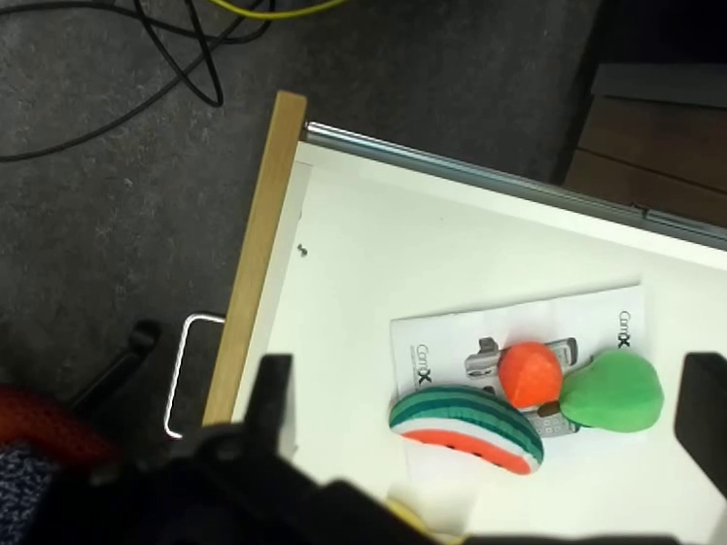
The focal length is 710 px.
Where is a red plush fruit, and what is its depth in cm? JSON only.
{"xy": [530, 375], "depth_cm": 55.9}
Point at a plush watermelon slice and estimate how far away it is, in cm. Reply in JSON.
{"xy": [464, 422], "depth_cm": 55.6}
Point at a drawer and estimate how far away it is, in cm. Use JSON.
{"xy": [352, 256], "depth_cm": 56.5}
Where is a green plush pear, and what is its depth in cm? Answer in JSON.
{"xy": [614, 391], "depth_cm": 56.0}
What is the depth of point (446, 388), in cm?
58.7
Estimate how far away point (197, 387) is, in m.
1.379
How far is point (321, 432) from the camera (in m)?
0.613
